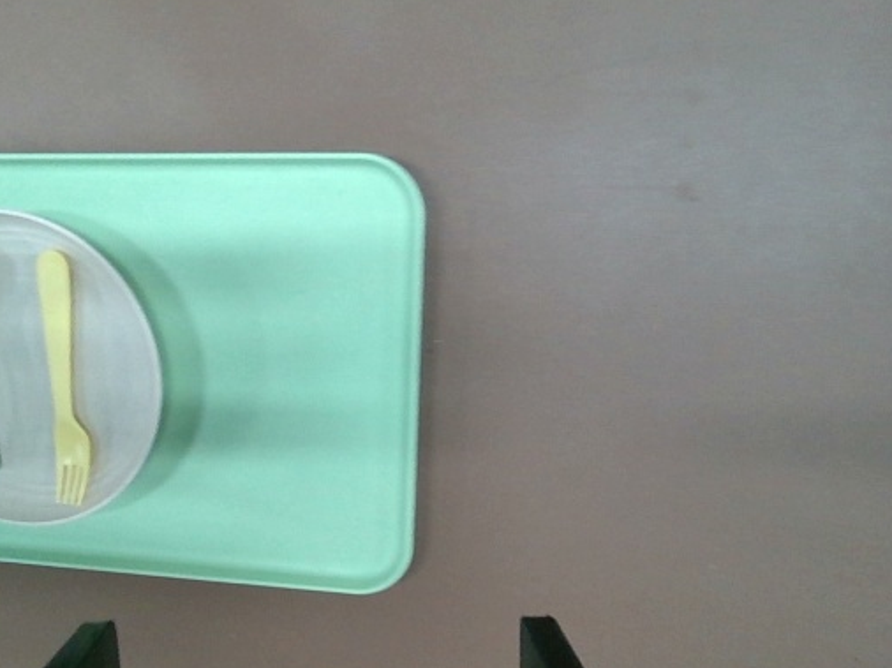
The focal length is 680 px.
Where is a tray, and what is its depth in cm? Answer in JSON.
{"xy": [309, 399], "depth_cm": 41.6}
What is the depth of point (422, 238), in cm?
37.8
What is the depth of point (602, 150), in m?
0.364
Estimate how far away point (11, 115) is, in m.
0.403
